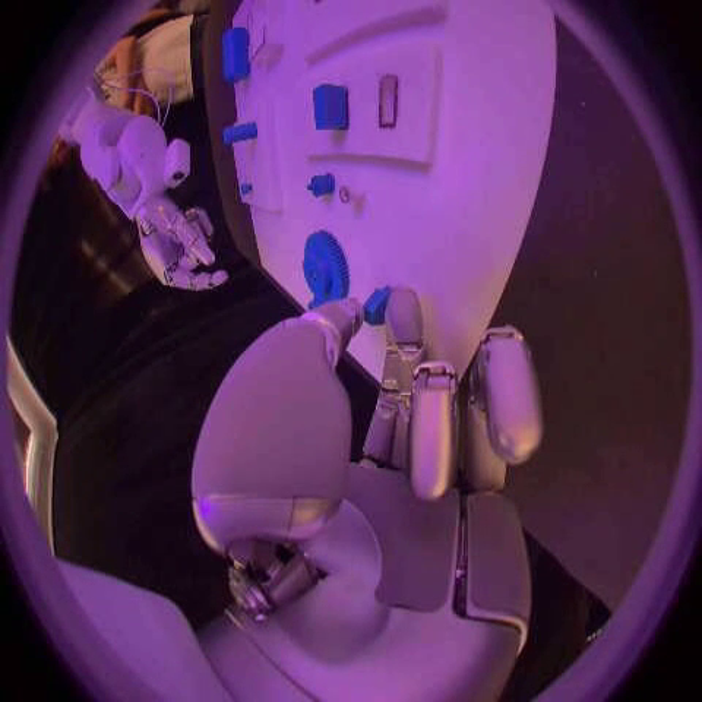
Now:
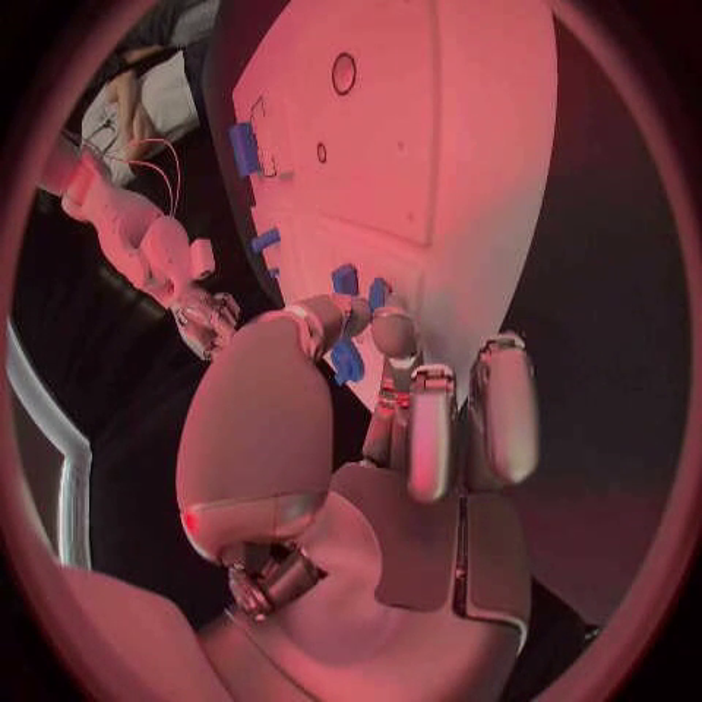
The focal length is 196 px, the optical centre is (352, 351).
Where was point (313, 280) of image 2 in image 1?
[290, 169]
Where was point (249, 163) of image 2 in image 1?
[237, 67]
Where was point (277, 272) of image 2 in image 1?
[250, 188]
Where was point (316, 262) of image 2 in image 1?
[296, 139]
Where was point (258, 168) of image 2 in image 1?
[245, 74]
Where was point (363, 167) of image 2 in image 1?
out of view
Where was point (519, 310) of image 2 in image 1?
moved
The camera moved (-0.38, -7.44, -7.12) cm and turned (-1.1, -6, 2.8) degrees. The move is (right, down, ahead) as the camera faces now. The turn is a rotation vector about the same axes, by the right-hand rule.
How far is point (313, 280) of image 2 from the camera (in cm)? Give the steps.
Match in image 1: (290, 169)
Lens distortion: too large to triangulate
Estimated depth ≈ 23.1 cm
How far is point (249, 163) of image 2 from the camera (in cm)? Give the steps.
Match in image 1: (237, 67)
Lens distortion: too large to triangulate
Estimated depth ≈ 19.1 cm
